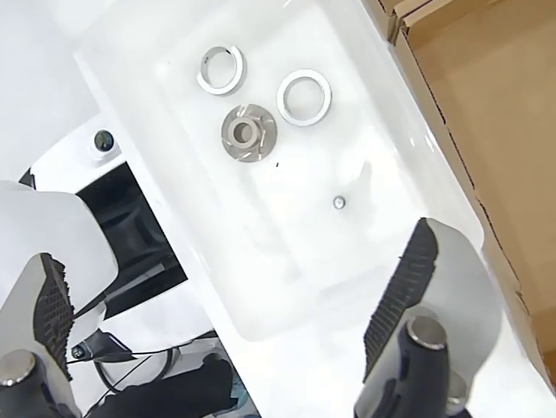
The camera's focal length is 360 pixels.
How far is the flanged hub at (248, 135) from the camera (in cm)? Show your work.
Actual span ≈ 5.6 cm
Opposite edges: (248, 104), (248, 162)
Span in the image = 162 − 104 = 58 px
Depth = focal length × actual span / span in the image = 360 × 5.6 / 58 = 34.8 cm
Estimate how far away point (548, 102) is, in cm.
27.1
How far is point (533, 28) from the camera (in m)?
0.263
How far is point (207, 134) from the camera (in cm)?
37.4
